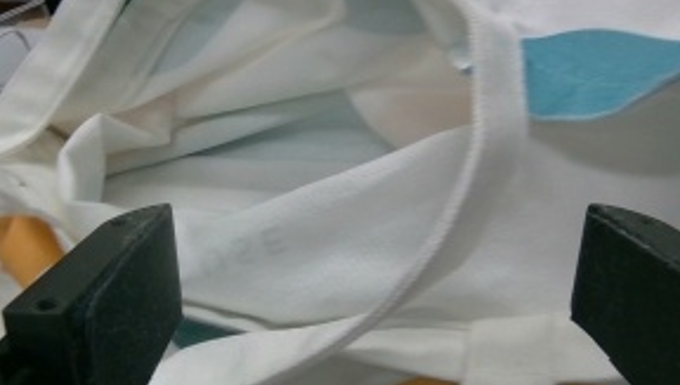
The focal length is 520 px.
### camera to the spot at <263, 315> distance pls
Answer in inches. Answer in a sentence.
In this image, the depth of the spot at <263, 315> is roughly 7 inches.

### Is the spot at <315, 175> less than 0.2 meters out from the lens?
no

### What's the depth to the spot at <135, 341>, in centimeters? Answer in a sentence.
The z-distance from the camera to the spot at <135, 341> is 8 centimeters.

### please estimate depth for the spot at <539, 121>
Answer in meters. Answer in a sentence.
The camera is separated from the spot at <539, 121> by 0.16 meters.

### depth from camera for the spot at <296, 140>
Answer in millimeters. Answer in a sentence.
The z-distance from the camera to the spot at <296, 140> is 312 millimeters.

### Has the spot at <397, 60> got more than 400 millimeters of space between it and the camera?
no

